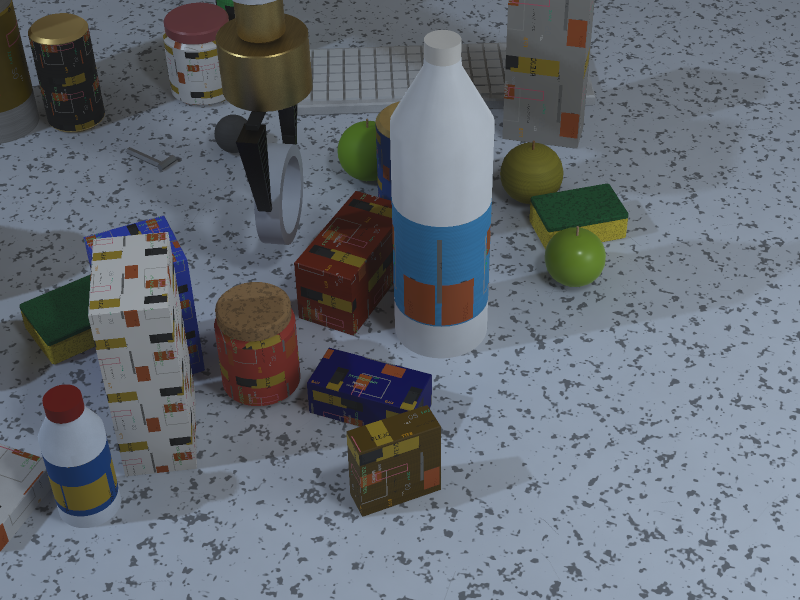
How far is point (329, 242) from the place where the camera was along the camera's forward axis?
1.242 meters

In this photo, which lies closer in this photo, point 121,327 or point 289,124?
point 121,327

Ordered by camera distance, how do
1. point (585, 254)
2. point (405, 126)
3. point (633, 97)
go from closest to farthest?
point (405, 126), point (585, 254), point (633, 97)

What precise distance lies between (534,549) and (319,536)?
174mm

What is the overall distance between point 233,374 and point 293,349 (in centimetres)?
5.7

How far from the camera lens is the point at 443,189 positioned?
1095mm

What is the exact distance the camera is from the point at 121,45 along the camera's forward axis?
1.662 m

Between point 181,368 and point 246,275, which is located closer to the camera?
point 181,368

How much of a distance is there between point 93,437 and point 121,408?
4.4 cm

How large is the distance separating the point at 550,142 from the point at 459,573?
60.2cm

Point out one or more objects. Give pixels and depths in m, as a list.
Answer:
- box [394,460]: 1.054 m

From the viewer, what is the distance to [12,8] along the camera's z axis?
1438mm

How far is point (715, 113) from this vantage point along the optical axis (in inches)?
59.99

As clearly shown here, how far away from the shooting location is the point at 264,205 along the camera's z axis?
1.219 meters

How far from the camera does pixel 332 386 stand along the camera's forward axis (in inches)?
44.97

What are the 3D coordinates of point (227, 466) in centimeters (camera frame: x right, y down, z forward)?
(-14.8, 14.3, 112.6)

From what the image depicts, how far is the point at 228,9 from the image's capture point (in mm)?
1555

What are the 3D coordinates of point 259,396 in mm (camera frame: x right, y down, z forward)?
(-124, 85, 1164)
